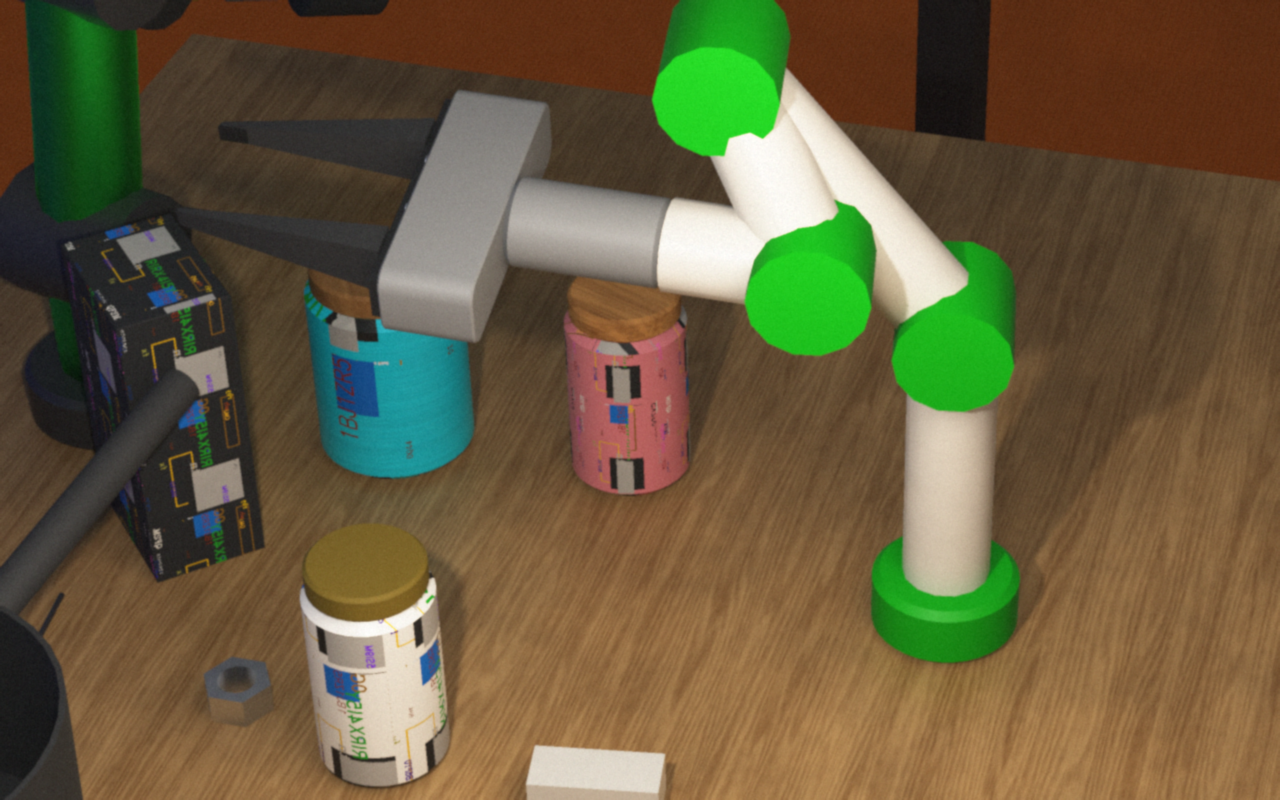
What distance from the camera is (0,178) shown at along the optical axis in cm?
353.8

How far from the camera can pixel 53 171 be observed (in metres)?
1.652

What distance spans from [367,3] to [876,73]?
5.833ft

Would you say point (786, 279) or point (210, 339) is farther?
point (210, 339)

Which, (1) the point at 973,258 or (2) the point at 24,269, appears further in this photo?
(2) the point at 24,269

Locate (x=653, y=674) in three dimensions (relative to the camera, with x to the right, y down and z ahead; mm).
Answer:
(7, 142, 1560)

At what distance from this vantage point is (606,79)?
368.0 centimetres

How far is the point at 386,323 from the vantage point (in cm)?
141.5

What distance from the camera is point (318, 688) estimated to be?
4.824ft

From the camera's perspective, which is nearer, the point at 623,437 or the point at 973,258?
the point at 973,258

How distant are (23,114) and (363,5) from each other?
1.789 m

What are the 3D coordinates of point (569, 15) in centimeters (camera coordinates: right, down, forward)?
(-8.9, -48.7, 381.2)

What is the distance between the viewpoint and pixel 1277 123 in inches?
139.67

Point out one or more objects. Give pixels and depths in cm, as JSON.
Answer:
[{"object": "nut", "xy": [236, 681], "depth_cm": 155.6}]

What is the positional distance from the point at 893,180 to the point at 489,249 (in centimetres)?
58.5

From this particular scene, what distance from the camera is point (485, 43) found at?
3761mm

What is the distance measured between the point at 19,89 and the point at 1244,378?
7.475 ft

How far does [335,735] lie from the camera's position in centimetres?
148.0
